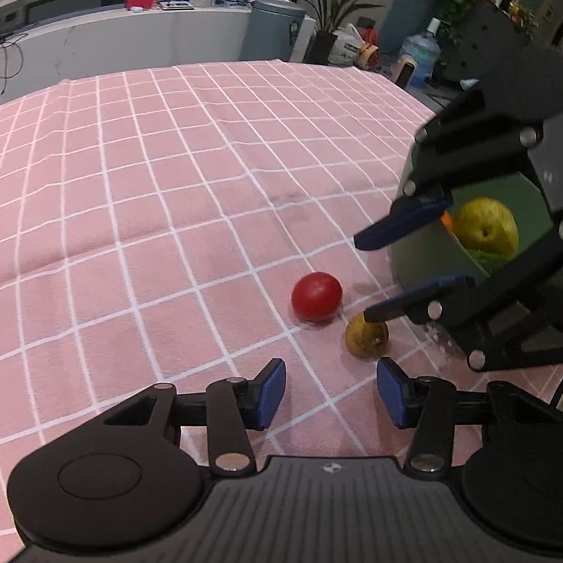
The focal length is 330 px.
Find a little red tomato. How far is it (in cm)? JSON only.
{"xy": [316, 297], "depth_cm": 19.0}
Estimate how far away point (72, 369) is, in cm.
13.3
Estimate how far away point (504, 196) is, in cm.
28.5
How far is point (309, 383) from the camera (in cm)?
17.9
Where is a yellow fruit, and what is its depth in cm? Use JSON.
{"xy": [365, 339], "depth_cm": 18.6}
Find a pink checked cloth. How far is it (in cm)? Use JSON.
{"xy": [152, 215], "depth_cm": 20.7}
